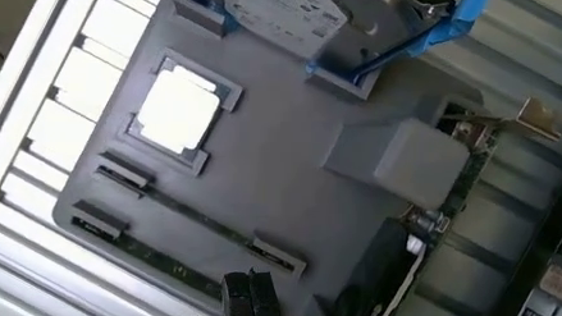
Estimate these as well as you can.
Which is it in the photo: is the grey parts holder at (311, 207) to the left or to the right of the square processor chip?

Right

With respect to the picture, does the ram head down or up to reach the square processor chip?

Up

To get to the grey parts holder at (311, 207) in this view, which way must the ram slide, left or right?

Right

